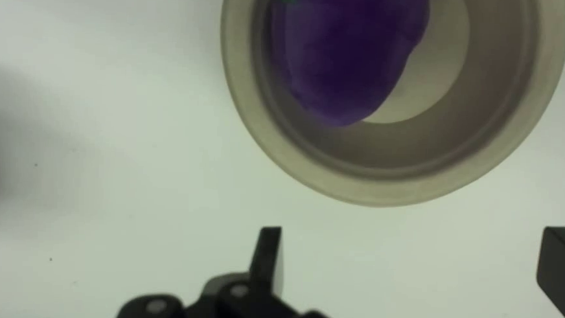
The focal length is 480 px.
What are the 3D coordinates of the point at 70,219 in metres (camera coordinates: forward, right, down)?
(0.306, -0.132, 0.038)

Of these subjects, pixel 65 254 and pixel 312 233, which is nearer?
pixel 312 233

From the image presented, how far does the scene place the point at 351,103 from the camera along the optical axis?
0.631ft

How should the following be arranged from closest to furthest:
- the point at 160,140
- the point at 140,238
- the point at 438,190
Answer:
the point at 438,190, the point at 160,140, the point at 140,238

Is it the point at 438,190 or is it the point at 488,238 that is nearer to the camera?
the point at 438,190

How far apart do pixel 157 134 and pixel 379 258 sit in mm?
155

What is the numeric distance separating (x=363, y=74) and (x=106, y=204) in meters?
0.19

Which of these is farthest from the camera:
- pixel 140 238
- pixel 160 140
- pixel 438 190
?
pixel 140 238

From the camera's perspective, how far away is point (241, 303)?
0.11m

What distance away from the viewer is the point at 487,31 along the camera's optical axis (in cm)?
23.8

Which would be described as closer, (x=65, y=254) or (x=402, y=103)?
(x=402, y=103)

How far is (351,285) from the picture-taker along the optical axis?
30.6cm

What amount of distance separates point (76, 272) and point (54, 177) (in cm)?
6.8

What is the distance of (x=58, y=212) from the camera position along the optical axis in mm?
305

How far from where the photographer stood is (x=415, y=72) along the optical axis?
0.25 meters

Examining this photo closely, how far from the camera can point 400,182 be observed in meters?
0.24

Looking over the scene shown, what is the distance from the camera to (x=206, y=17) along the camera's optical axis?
0.841 feet

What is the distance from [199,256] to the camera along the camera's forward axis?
0.31 metres

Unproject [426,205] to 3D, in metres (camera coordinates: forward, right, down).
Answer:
(0.282, 0.087, 0.028)

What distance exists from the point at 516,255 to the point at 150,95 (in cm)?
24.1

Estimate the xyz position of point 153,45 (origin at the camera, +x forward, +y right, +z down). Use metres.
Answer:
(0.264, -0.068, -0.060)

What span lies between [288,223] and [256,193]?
0.03 m

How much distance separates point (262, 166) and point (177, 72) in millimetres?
70
